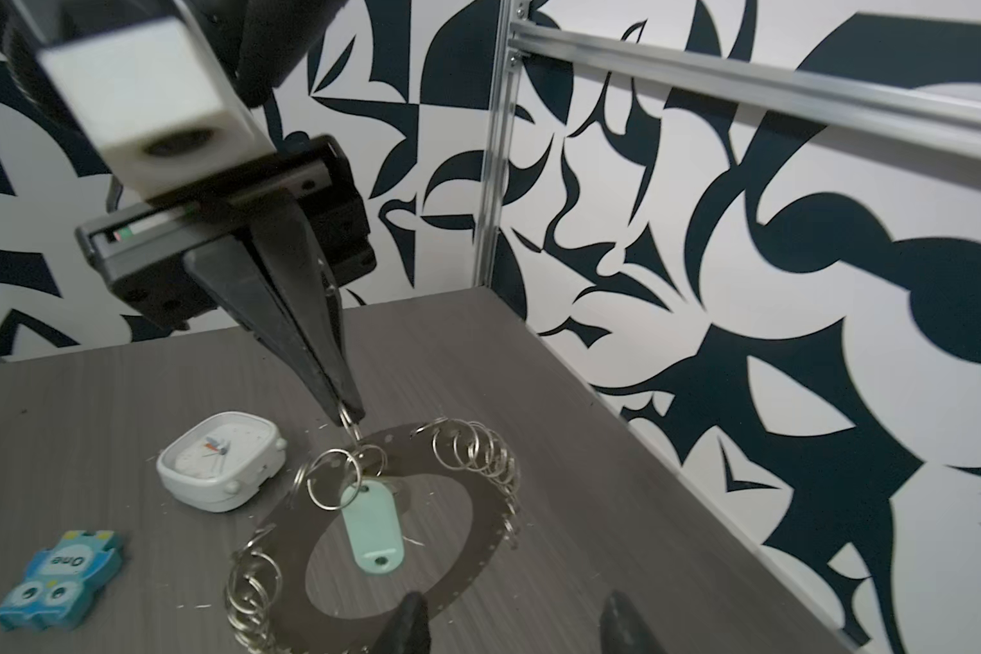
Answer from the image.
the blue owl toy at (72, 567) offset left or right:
left by 0.353 meters
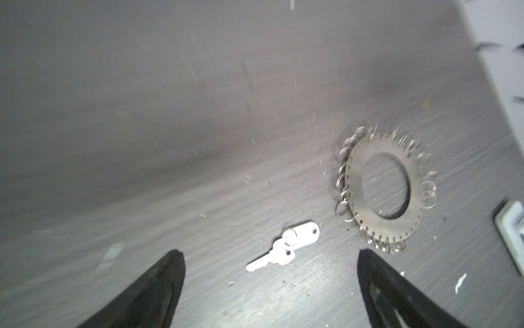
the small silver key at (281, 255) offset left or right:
right by 0.016 meters
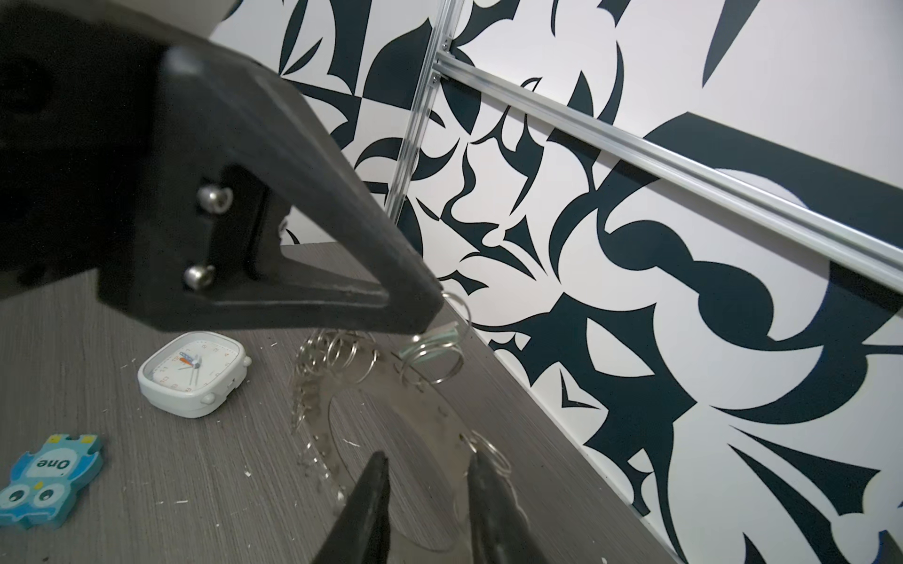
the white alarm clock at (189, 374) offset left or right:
left by 0.278 meters
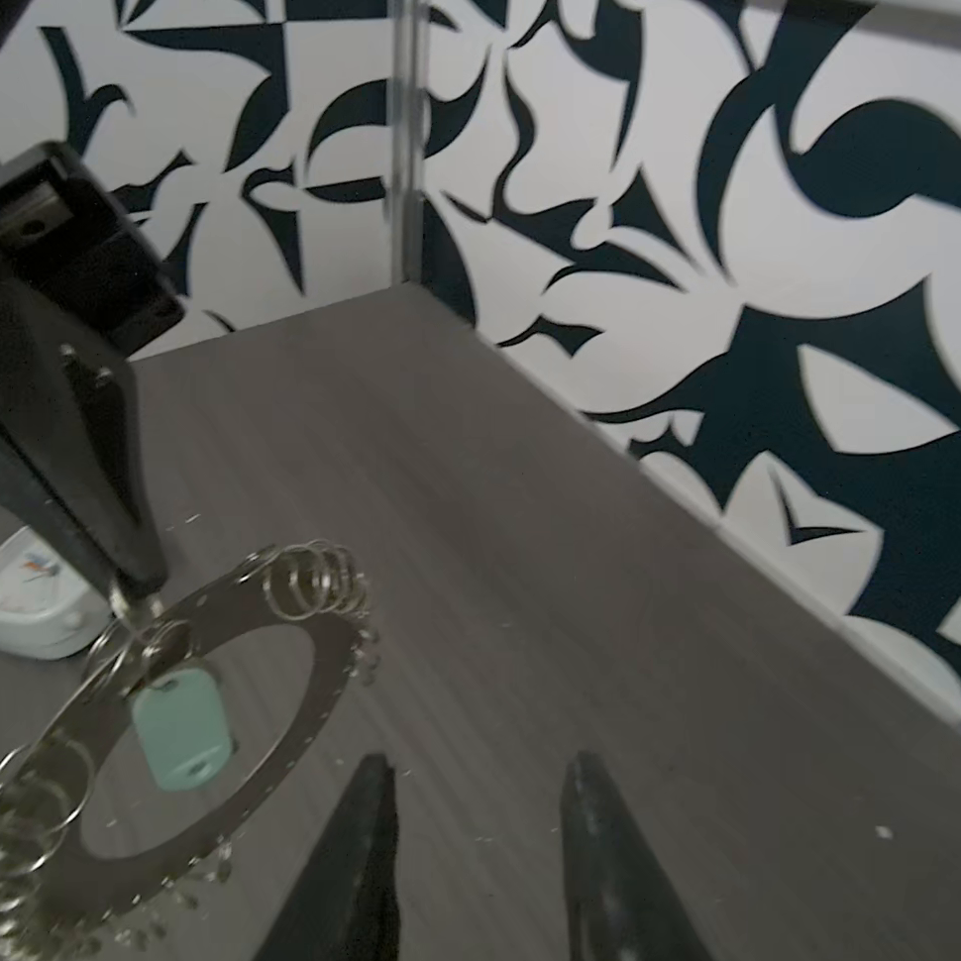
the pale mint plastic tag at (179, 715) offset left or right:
left by 0.084 meters
